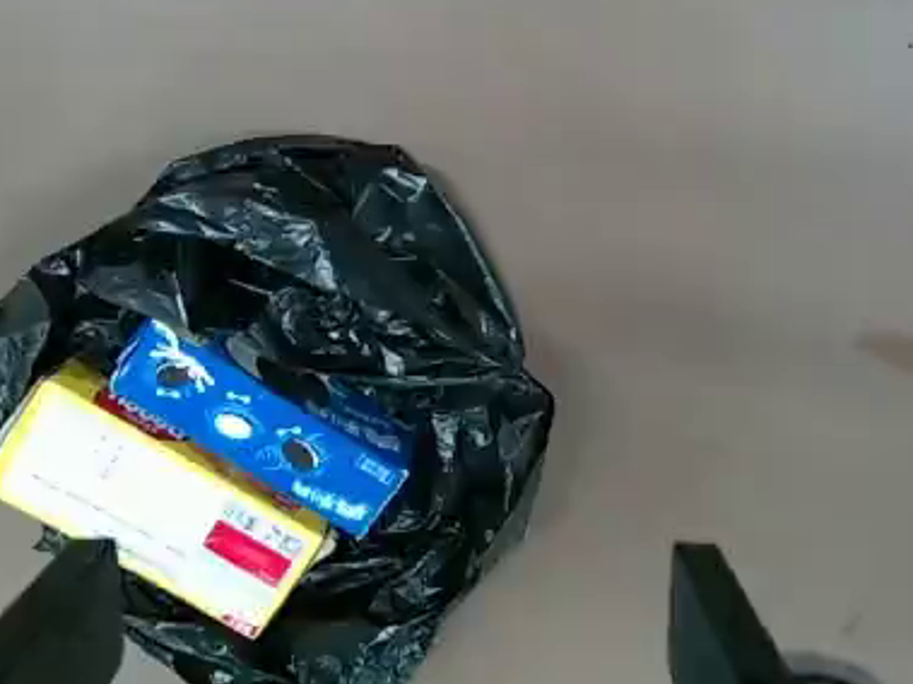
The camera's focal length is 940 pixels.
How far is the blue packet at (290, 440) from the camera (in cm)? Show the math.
Physical span ≈ 17.9 cm
Endpoints: (125, 354), (396, 495)
Span in pixels = √((396 − 125)² + (495 − 354)²) = 305 px
Depth = focal length × physical span / span in pixels = 940 × 17.9 / 305 = 55.2 cm
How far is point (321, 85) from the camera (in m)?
0.552
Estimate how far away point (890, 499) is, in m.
0.622
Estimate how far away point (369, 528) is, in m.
0.612
